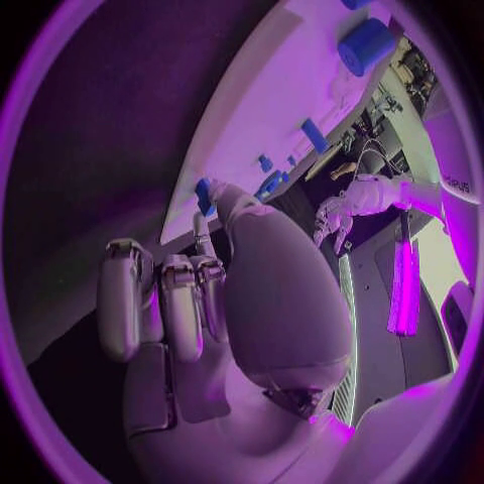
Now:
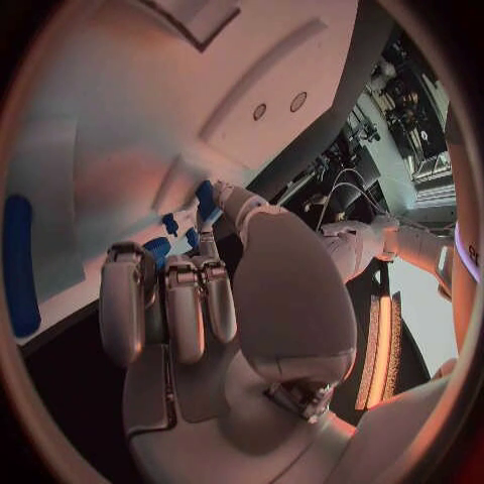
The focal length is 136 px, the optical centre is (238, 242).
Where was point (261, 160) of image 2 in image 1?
[326, 133]
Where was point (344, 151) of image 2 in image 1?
[367, 123]
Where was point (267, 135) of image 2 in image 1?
[333, 122]
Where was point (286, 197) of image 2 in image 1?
[316, 168]
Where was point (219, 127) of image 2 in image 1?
[326, 120]
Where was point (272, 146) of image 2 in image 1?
[331, 126]
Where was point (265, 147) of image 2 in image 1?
[330, 127]
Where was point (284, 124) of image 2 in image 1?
[339, 117]
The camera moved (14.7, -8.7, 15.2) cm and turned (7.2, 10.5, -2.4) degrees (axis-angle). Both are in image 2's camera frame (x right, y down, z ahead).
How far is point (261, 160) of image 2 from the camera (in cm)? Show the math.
In image 1: (326, 133)
Lens distortion: too large to triangulate
Depth ≈ 17.1 cm
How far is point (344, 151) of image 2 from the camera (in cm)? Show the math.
In image 1: (367, 123)
Lens distortion: too large to triangulate
Depth ≈ 42.5 cm
